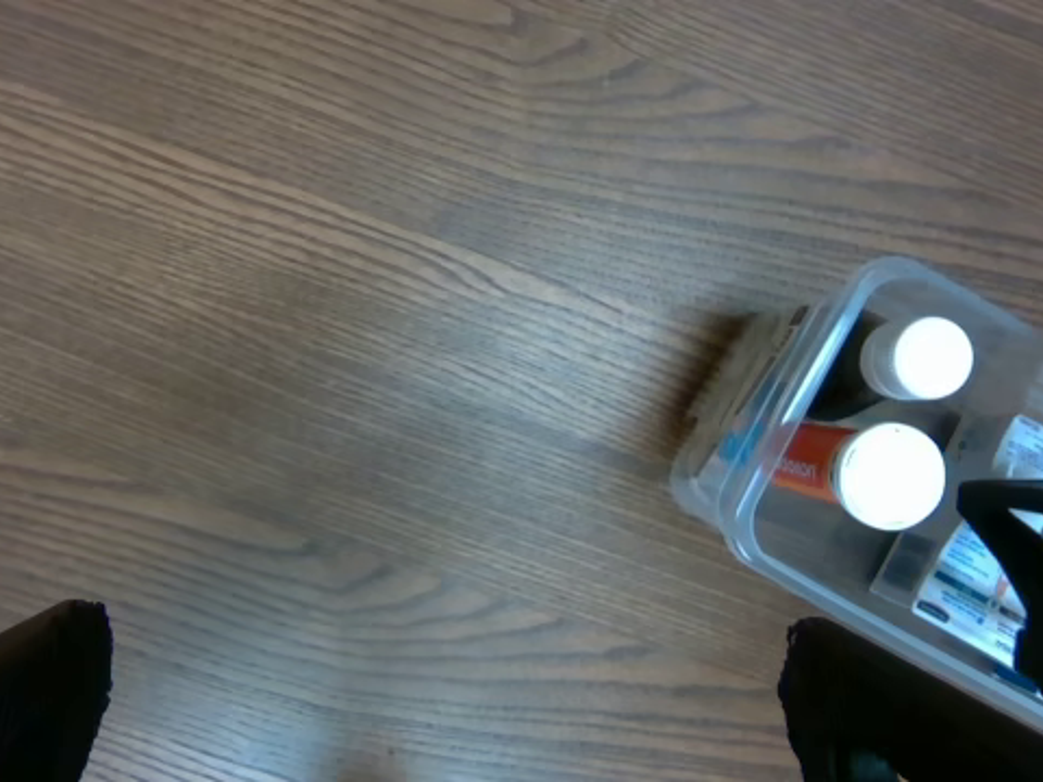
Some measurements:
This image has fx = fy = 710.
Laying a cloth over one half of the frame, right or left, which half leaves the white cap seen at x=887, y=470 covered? right
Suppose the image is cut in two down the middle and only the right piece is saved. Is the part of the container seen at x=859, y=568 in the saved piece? yes
